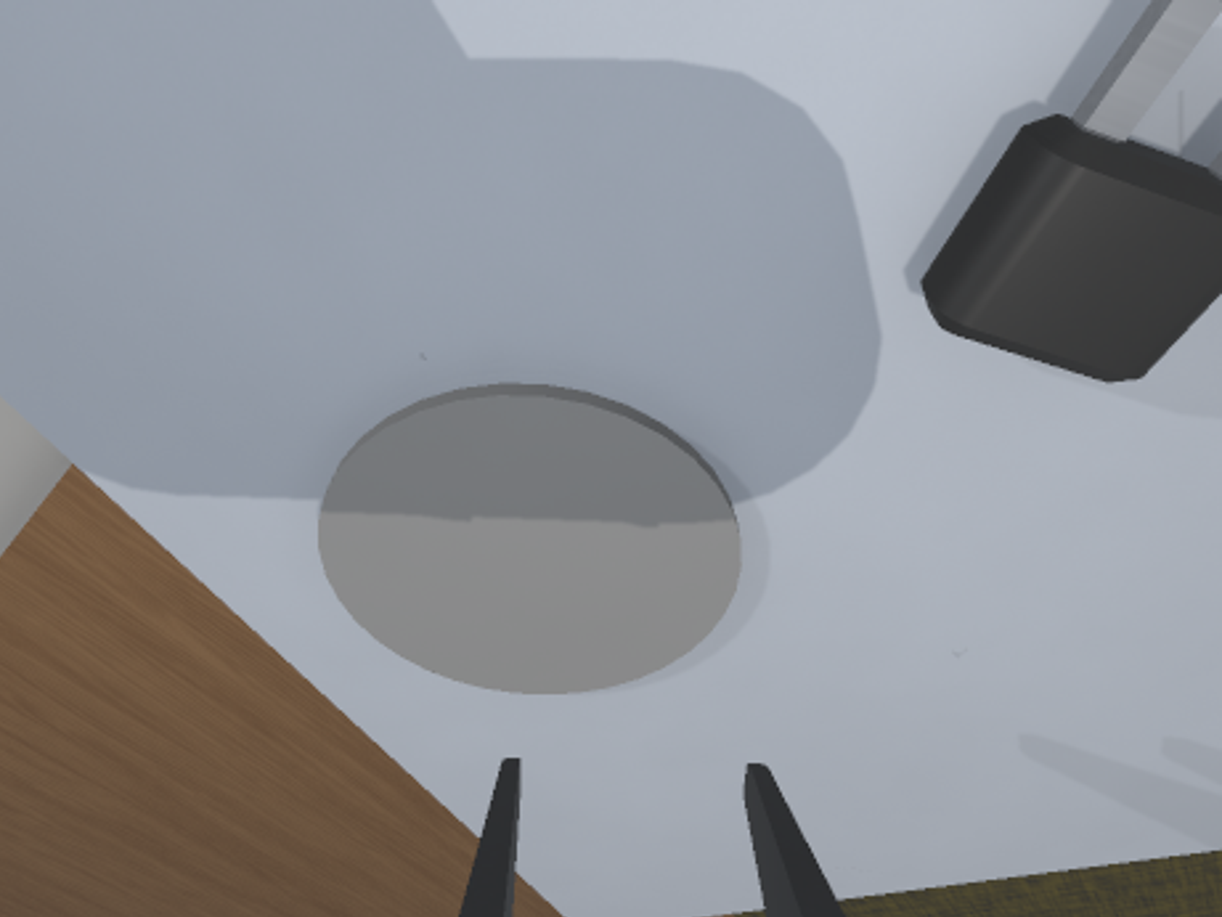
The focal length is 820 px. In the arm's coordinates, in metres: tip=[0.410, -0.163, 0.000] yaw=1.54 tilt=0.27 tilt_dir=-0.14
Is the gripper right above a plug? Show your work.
Plug: pixel (1090, 226)
Spot straight below the gripper: (627, 502)
Gap right in the picture ≈ 0.059 m
Gap up in the picture ≈ 0.063 m
Picture right, in the arm's axes = (cos(yaw), sin(yaw)) = (cos(1.54), sin(1.54)) = (0.031, 1.000)
Picture up, in the arm's axes = (-sin(yaw), cos(yaw)) = (-1.000, 0.031)
Move = gap right · picture right + gap up · picture up = 0.059 · (0.031, 1.000) + 0.063 · (-1.000, 0.031) = (-0.061, 0.061) m
Goal = tip + move = (0.410, -0.163) + (-0.061, 0.061) = (0.349, -0.102) m
Length of the move = √((-0.061)² + 0.061²) = 0.086 m
Lined up (within 0.02 m)? 0.086 ≥ 0.02, so no
